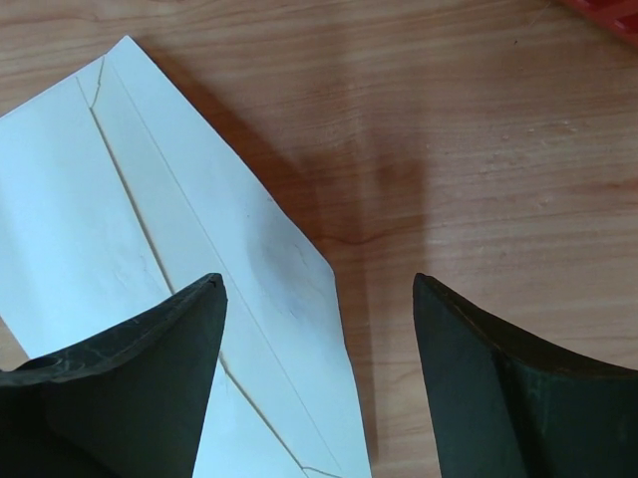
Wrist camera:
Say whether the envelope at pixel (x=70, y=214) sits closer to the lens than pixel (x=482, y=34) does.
no
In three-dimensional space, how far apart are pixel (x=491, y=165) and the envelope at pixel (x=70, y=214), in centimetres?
As the crow flies, pixel (x=491, y=165) to the envelope at pixel (x=70, y=214) is 18.0cm.
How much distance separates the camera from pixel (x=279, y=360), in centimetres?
The z-distance from the camera to pixel (x=279, y=360) is 19.8cm.
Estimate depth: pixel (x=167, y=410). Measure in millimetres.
In this image, the depth of pixel (x=167, y=410) is roughly 96mm.
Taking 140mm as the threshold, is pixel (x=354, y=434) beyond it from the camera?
yes
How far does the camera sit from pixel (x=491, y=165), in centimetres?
In this image, the depth of pixel (x=491, y=165) is roughly 17.1cm.
